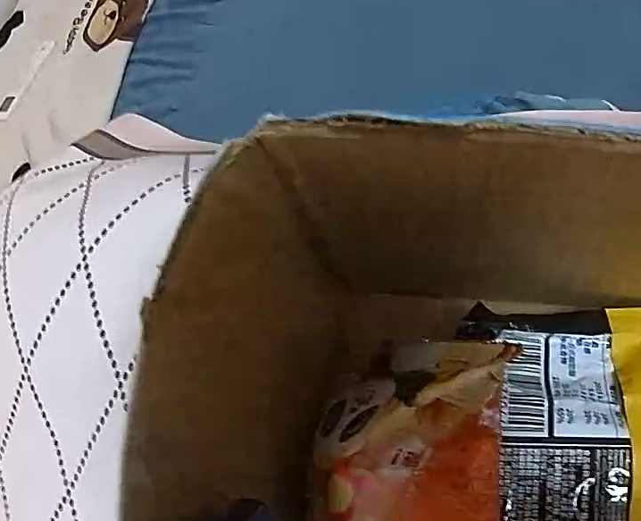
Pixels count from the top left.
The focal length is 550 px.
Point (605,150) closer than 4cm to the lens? nope
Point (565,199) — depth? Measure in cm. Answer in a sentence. From the lens, point (565,199) is about 10.0cm away.
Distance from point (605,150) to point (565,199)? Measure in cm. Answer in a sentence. The distance separating point (565,199) and point (605,150) is roughly 1.8cm.
